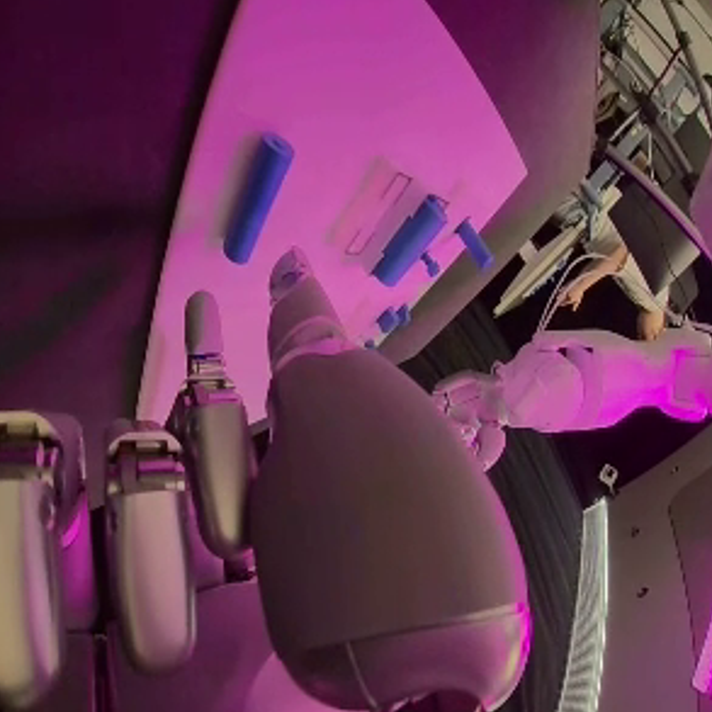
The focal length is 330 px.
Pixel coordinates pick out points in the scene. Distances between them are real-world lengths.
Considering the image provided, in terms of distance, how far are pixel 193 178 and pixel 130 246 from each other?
0.123ft

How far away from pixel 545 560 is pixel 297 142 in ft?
7.522

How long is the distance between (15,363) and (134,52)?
128 mm

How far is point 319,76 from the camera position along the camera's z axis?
117 mm

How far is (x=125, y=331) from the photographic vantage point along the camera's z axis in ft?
0.477

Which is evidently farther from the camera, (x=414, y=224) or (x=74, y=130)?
(x=414, y=224)

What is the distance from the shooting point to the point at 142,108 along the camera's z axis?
0.266ft

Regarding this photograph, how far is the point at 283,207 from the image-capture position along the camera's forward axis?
0.525 ft

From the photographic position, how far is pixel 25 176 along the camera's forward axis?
0.063 m

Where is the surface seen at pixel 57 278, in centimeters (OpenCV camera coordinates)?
(-11.9, -2.9, 9.5)

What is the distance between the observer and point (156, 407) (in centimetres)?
21.5

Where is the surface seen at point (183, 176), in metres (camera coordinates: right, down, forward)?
(-0.065, -0.060, 0.111)

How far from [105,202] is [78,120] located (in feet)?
0.101

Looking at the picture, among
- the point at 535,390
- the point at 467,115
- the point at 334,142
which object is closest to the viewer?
the point at 334,142

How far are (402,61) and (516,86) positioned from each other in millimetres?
138

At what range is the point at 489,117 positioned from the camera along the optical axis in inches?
8.72

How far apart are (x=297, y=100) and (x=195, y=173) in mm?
48

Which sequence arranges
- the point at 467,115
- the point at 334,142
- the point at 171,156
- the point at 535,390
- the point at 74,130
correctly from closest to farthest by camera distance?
the point at 74,130, the point at 171,156, the point at 334,142, the point at 467,115, the point at 535,390

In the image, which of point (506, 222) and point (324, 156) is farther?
point (506, 222)

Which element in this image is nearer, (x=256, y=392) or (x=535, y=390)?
(x=256, y=392)

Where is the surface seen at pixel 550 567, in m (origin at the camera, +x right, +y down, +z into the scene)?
(1.284, 1.005, 1.762)

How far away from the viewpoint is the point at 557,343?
0.426m

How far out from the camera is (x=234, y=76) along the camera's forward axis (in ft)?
0.309
